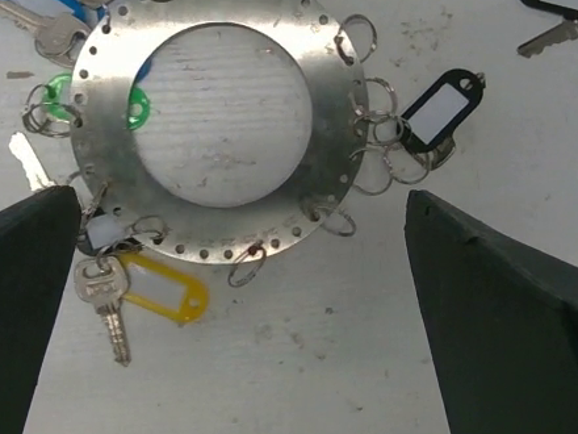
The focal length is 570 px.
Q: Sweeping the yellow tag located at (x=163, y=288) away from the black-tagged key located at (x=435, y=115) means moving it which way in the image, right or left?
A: left
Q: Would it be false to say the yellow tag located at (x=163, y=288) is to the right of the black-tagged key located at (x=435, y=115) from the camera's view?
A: yes
